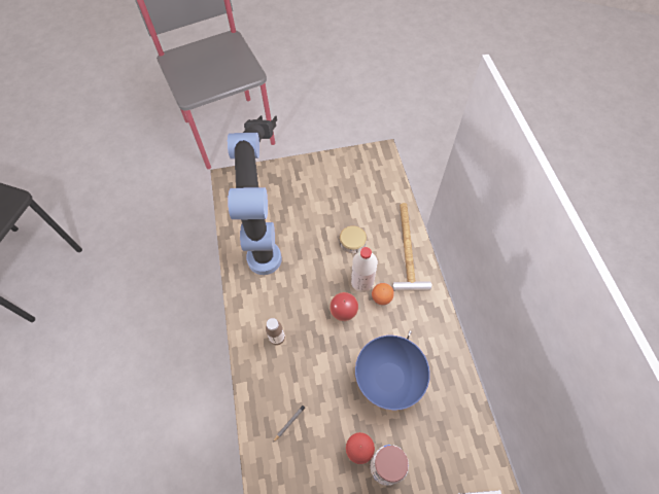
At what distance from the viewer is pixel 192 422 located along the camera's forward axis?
190.0 cm

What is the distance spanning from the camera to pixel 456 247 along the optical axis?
1973mm

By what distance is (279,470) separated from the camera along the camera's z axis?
116.3 centimetres

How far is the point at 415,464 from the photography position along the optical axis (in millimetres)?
1166

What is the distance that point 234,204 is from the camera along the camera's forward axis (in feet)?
3.741

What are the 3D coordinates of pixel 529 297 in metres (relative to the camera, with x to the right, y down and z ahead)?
(0.617, 0.157, 1.430)

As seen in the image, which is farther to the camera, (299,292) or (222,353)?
(222,353)

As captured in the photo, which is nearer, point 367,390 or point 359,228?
point 367,390

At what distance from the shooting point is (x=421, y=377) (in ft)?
4.046

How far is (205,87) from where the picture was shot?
217.9cm

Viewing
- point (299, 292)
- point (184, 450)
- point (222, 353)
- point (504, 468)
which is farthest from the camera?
point (222, 353)

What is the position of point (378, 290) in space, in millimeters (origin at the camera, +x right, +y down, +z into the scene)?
(140, 126, 1334)

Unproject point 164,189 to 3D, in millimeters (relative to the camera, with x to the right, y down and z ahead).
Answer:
(-877, -303, 2465)

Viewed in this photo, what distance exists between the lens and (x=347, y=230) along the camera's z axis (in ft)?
4.784

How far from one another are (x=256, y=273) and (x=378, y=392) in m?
0.501

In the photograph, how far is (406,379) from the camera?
1.263 meters

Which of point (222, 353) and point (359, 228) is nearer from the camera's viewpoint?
point (359, 228)

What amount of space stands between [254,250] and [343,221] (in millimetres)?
337

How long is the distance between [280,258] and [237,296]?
173mm

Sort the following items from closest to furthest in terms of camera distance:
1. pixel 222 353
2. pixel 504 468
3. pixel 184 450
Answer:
1. pixel 504 468
2. pixel 184 450
3. pixel 222 353

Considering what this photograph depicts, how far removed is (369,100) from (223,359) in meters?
1.699

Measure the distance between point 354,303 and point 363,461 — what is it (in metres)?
0.405

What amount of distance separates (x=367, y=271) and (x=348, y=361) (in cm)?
25.9
